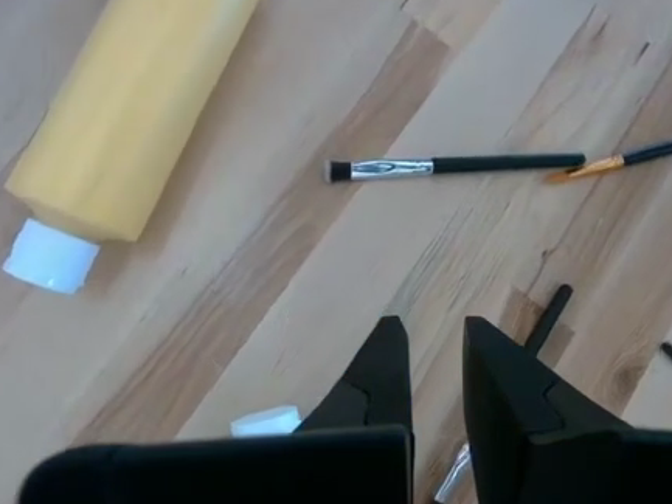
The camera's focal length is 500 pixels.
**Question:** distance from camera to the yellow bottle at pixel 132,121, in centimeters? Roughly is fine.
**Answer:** The yellow bottle at pixel 132,121 sits about 20 centimeters away.

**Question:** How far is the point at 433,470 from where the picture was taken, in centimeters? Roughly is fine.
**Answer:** Looks like 23 centimeters.

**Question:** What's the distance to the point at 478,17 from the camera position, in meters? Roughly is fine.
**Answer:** Depth: 0.26 meters.

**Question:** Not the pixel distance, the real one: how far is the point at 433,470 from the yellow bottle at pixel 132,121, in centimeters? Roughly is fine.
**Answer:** It comes to 20 centimeters.

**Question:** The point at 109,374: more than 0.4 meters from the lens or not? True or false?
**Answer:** False

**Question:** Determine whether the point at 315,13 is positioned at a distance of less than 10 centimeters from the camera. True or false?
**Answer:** False

